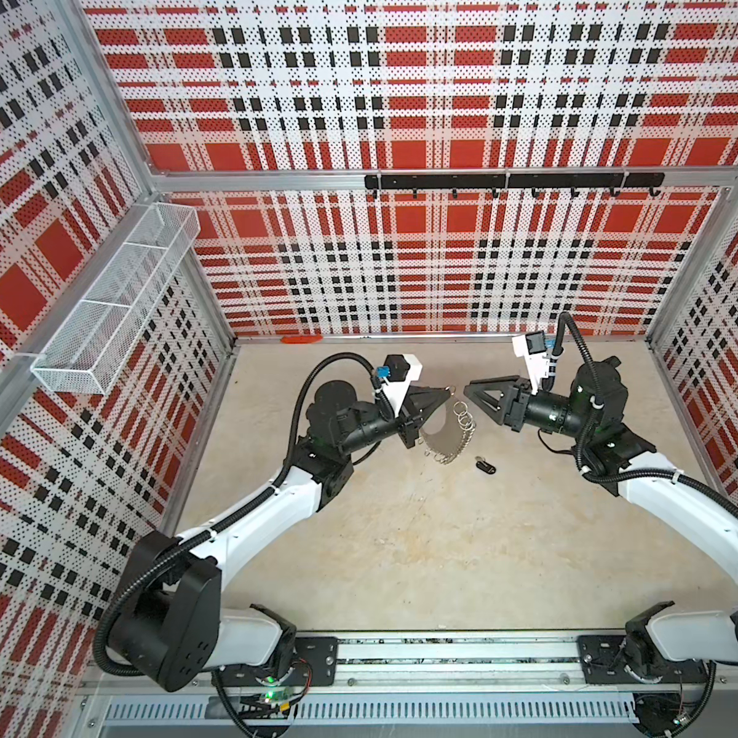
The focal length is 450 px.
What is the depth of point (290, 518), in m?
0.564
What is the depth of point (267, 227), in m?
1.035
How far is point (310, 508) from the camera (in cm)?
59.1
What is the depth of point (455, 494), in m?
0.950
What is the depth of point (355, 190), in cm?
96.9
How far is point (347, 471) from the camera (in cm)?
64.0
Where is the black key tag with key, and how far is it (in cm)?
(482, 464), 99.0 cm
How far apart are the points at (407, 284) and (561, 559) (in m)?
0.741
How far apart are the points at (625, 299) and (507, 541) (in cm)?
72.2
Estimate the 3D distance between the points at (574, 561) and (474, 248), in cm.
72.4
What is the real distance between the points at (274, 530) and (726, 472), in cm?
97.0
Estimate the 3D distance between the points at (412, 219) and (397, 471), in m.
0.565
